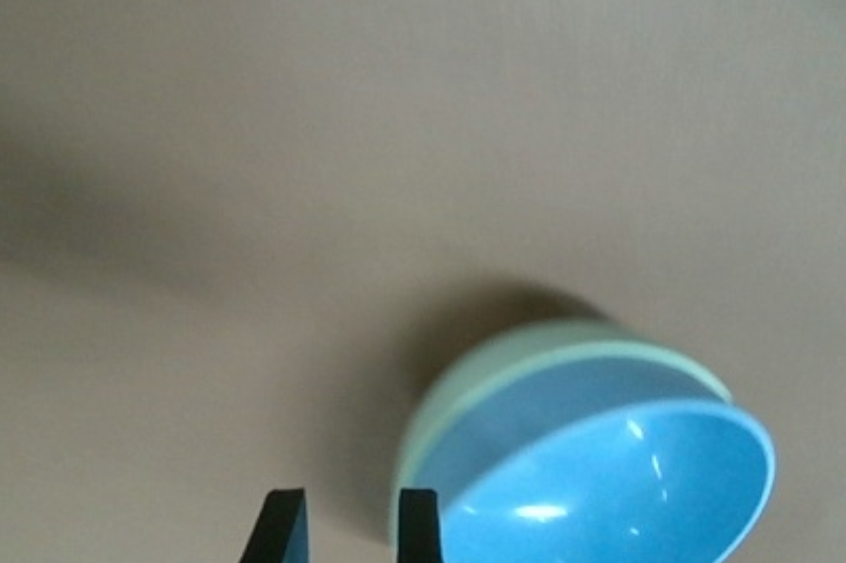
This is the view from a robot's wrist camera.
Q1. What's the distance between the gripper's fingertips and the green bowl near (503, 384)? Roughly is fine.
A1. About 12 cm

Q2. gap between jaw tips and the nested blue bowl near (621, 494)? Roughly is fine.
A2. About 20 cm

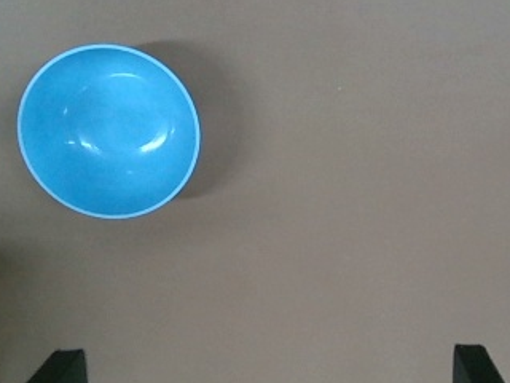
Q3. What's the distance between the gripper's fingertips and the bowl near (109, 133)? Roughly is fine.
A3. About 38 cm

